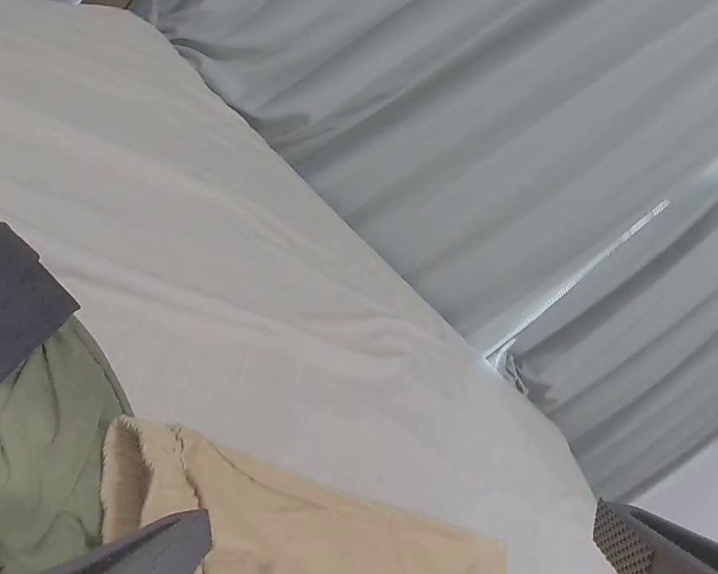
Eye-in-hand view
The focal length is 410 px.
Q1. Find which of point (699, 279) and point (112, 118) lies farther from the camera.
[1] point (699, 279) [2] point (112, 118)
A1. [1]

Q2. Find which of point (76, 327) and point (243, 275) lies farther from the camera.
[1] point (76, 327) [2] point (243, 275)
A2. [2]

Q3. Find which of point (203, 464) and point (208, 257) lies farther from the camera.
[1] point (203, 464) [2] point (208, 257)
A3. [2]

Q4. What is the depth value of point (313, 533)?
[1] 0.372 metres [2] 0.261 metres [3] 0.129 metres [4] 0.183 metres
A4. [2]

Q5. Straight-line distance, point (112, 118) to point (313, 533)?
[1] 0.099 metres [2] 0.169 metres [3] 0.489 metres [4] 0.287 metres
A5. [3]

